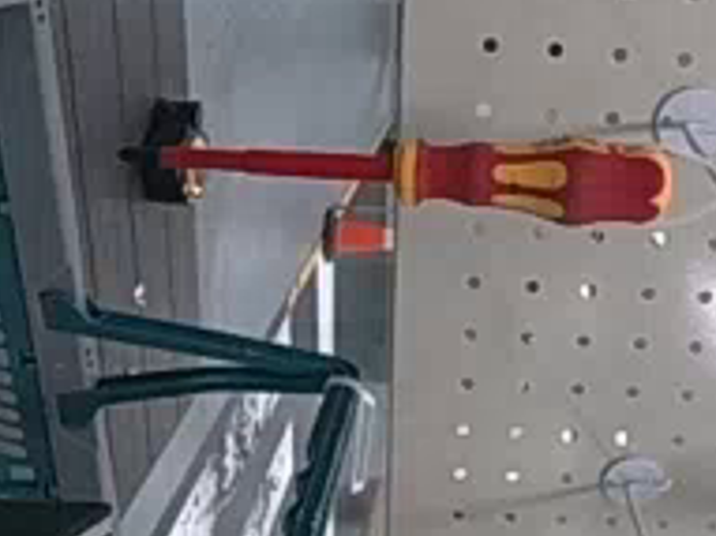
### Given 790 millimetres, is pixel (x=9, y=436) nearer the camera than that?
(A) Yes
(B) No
A

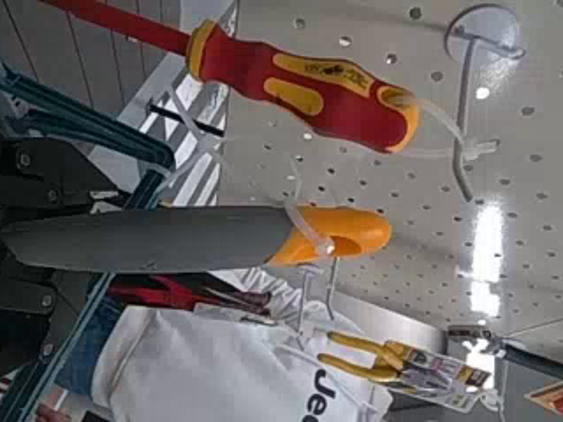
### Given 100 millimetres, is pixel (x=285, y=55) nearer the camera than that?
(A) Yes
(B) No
B

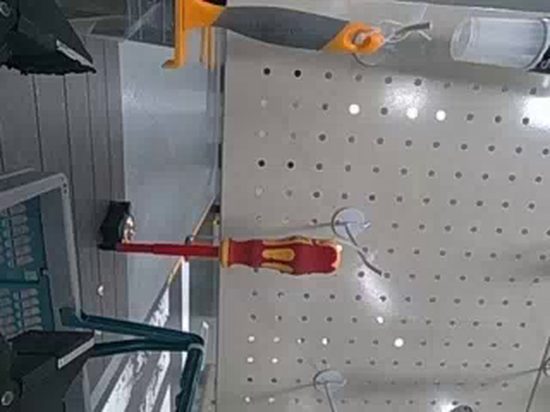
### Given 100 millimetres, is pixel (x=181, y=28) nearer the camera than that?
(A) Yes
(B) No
B

